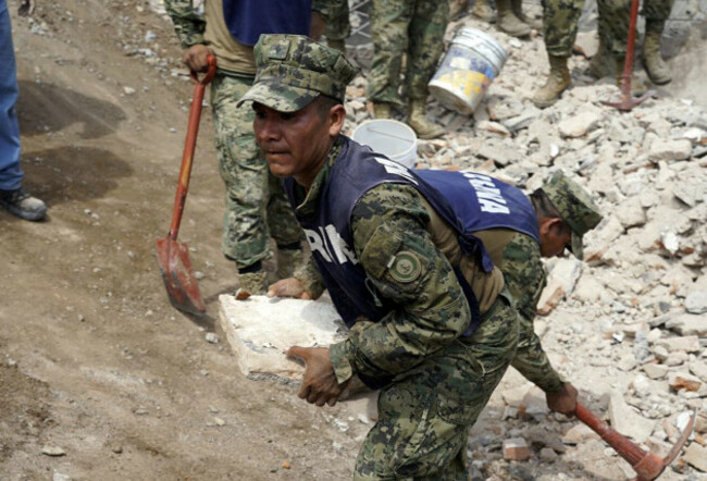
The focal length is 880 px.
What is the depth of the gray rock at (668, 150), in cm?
599.6
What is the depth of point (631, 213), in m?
5.688
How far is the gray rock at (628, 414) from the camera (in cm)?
425.4
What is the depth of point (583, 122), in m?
6.840
